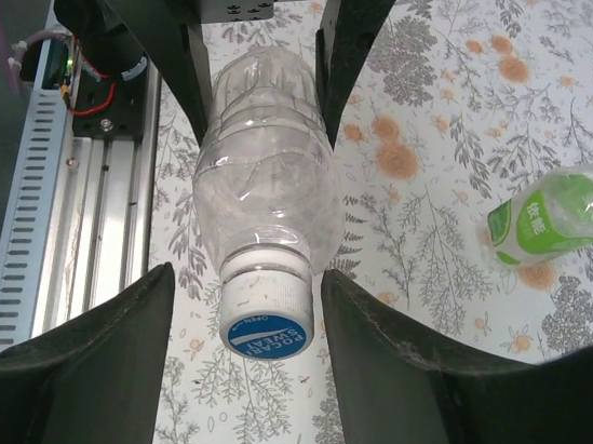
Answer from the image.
Q: Measured horizontally, which side edge of the photo is a shorter distance from the green bottle located at (547,222): left or right?
A: Right
Q: Counting sideways only, which of the white bottle cap located at (266,303) or the green bottle located at (547,222) sits farther from the right side of the frame?
A: The white bottle cap
Q: If a depth map placed the green bottle located at (547,222) at the distance where the white bottle cap located at (266,303) really is, would the mapped distance for the green bottle located at (547,222) be too low or too high?
A: Too low
